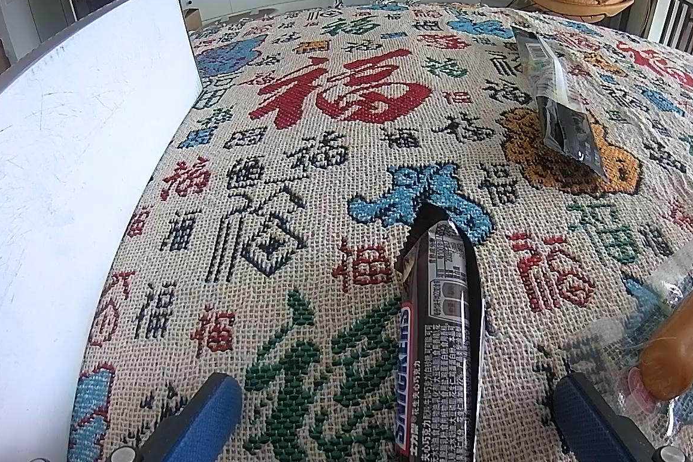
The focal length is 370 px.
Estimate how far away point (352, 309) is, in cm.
12.6
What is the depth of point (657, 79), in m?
0.282
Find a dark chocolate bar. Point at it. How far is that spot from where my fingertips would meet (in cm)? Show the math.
Where the fingertips would meet: at (394, 367), depth ≈ 13.1 cm
Dark chocolate bar: at (441, 374), depth ≈ 9.3 cm
Ahead = object depth − fingertip depth = 9.3 − 13.1 = -3.8 cm
Right of the fingertips ≈ 1.2 cm
Down from the fingertips ≈ -0.8 cm
Straight-line distance = √(ahead² + right² + down²) = √((-3.8)² + 1.2² + (-0.8)²) = 4.1 cm
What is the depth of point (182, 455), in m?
0.068
